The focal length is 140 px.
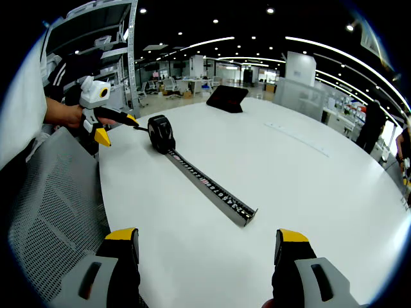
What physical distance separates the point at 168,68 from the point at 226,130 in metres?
6.122

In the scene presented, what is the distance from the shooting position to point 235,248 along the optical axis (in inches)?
5.88

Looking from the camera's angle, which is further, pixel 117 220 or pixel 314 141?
pixel 314 141

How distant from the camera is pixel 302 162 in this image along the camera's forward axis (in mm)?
292

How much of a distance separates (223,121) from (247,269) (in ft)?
1.497

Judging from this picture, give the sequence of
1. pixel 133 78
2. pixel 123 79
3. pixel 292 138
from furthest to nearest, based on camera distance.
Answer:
1. pixel 123 79
2. pixel 133 78
3. pixel 292 138

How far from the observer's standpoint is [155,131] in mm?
298

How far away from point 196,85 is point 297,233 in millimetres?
5047

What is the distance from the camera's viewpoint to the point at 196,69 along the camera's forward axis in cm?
484.0

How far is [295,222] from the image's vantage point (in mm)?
170

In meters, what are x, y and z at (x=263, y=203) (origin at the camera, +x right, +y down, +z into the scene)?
(0.093, 0.067, 0.204)

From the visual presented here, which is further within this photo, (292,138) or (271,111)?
(271,111)

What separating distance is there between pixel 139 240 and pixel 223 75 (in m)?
6.316

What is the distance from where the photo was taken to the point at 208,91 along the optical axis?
4467mm

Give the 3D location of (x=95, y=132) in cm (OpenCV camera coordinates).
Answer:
(-22.7, -6.2, 20.4)

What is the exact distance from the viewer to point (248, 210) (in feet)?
0.591

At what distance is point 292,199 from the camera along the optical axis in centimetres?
20.7
